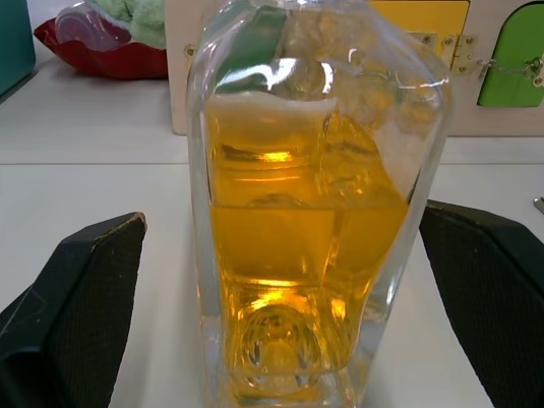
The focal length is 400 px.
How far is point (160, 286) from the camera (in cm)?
17.6
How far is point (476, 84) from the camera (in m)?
0.291
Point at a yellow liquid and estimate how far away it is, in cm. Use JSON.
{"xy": [308, 209], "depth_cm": 9.1}
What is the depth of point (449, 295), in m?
0.085
